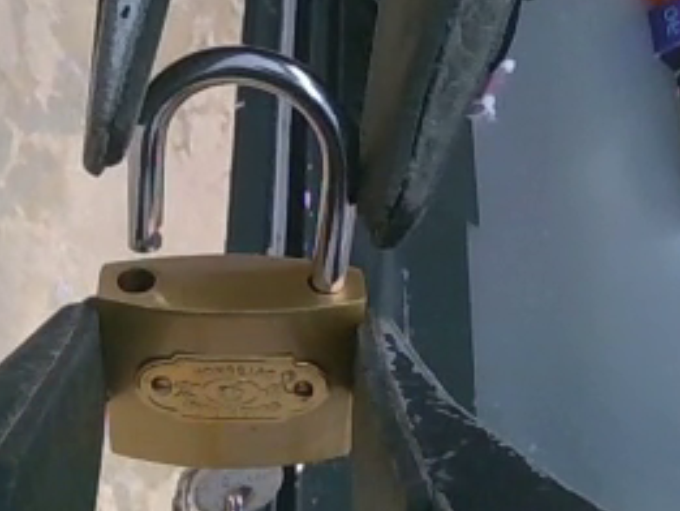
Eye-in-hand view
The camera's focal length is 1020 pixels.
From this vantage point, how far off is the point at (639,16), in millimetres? 819 millimetres
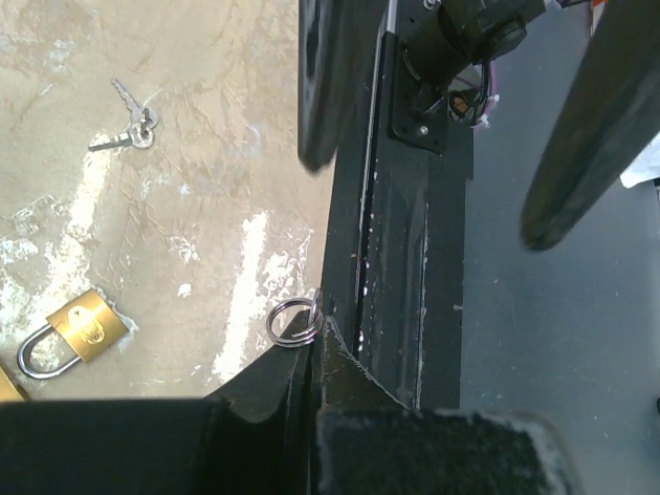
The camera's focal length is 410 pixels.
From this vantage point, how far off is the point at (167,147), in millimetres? 317 millimetres
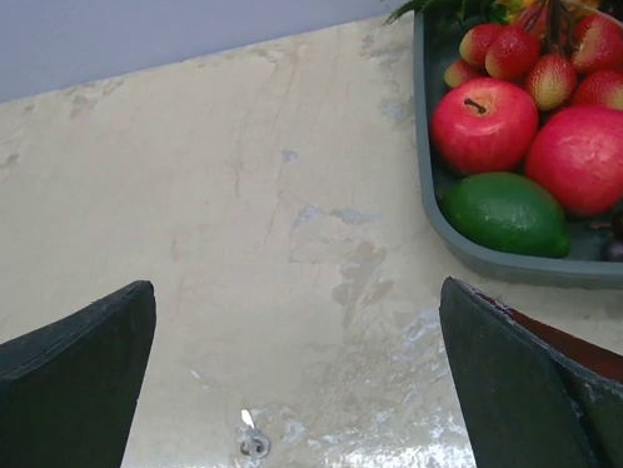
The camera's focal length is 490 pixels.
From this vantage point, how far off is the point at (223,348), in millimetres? 381 millimetres
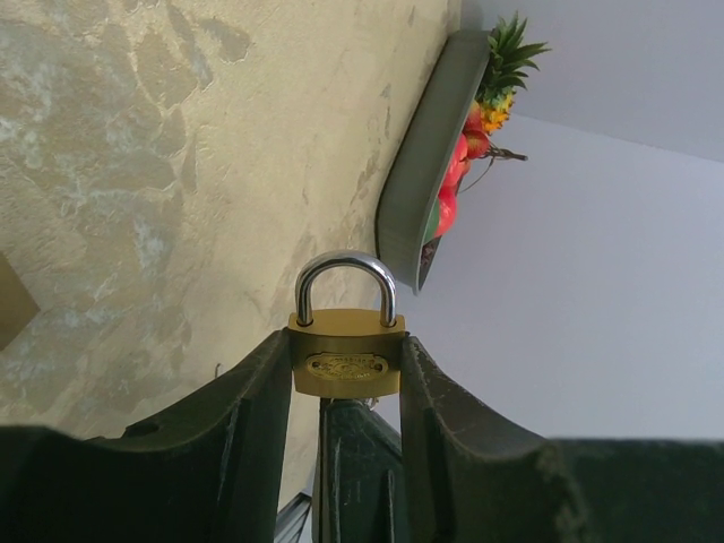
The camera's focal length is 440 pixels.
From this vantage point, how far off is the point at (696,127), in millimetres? 649 millimetres
